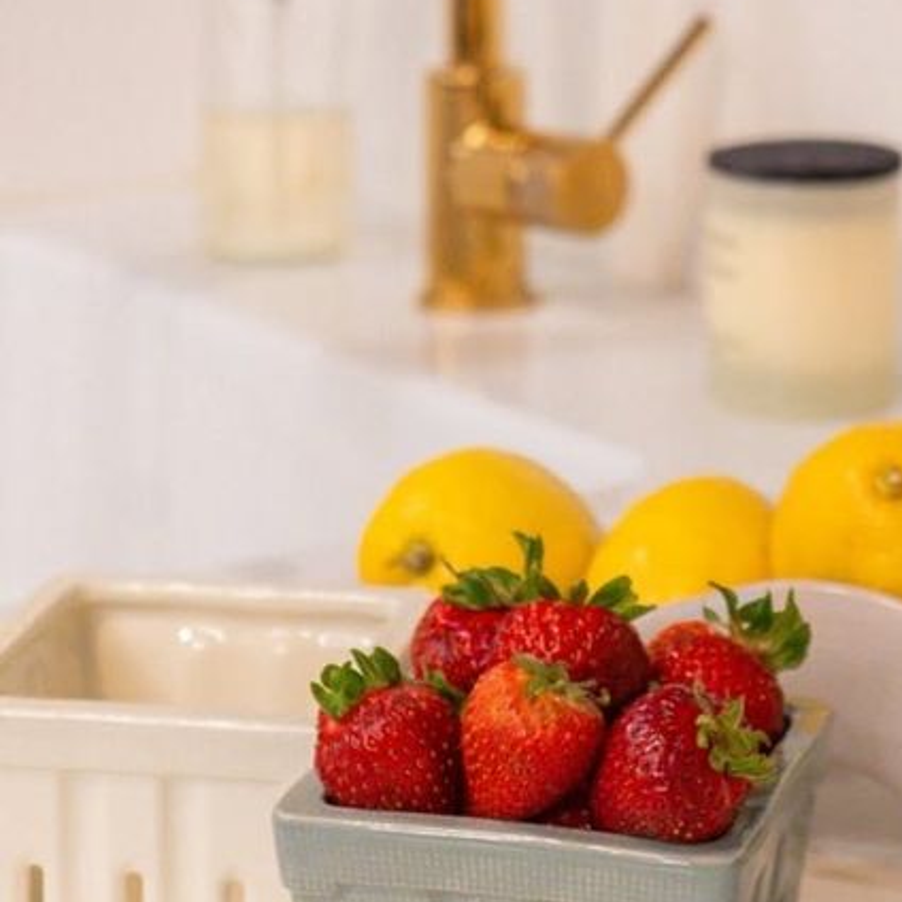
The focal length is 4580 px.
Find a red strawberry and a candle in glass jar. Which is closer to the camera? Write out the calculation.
Red strawberry: at (677, 766), depth ≈ 116.4 cm
Candle in glass jar: at (803, 275), depth ≈ 167.0 cm
Compare the depths: 116.4 < 167.0
Closer: red strawberry
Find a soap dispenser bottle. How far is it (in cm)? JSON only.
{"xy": [275, 77], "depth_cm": 197.9}
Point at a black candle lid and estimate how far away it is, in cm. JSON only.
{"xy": [807, 160], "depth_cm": 168.7}
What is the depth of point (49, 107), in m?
2.033
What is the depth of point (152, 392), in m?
1.882
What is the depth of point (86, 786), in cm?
125.2
